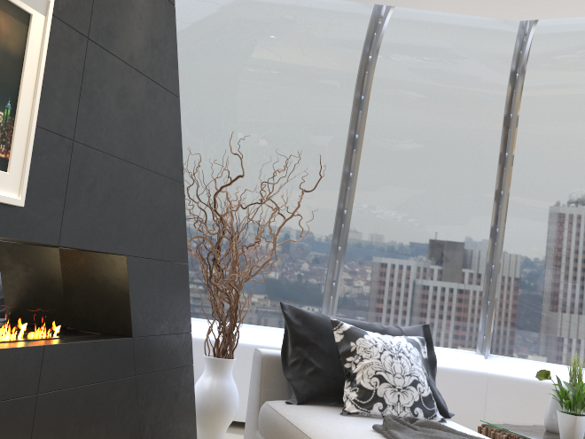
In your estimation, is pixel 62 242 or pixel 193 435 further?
pixel 193 435

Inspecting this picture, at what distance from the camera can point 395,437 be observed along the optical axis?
11.9 feet

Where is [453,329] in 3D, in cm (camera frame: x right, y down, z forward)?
(131, 90, 654)

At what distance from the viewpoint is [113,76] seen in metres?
3.45

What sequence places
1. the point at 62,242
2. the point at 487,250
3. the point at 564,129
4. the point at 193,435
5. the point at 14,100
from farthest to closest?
1. the point at 487,250
2. the point at 564,129
3. the point at 193,435
4. the point at 62,242
5. the point at 14,100

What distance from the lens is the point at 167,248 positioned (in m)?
4.20

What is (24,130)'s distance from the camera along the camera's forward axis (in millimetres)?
2823

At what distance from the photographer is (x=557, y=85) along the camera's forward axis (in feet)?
19.5

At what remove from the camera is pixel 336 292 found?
20.1ft

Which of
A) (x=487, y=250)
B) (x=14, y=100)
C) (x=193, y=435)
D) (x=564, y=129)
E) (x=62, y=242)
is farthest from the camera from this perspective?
(x=487, y=250)

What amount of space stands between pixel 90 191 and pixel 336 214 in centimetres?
317

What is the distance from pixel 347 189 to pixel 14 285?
3.20m

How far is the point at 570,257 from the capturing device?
614cm

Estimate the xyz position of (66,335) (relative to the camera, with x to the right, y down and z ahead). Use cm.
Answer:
(-104, 53, 358)

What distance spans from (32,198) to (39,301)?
0.94m

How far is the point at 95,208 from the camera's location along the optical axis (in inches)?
134

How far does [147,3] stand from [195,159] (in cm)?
248

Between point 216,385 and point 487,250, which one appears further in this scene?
point 487,250

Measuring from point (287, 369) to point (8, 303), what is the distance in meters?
1.81

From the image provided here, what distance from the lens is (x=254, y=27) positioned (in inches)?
230

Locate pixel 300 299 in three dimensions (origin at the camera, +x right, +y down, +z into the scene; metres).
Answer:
(0.07, 0.65, 6.42)

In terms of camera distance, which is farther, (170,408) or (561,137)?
(561,137)

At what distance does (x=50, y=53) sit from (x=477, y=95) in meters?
3.95
